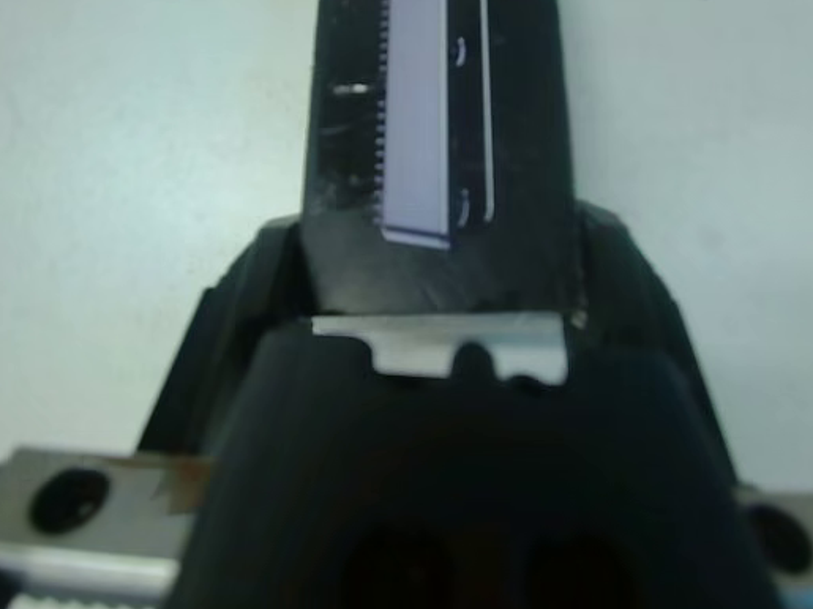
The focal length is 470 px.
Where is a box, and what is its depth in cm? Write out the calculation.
Location: (439, 210)
Edges: (313, 94), (564, 94)
Size in the image = 564 - 313 = 251 px
Physical size: about 5.6 cm
Depth = focal length * physical size / size in the image = 470 * 5.6 / 251 = 10.5 cm
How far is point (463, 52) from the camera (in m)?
0.104
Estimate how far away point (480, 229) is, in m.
0.094
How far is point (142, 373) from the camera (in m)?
0.137
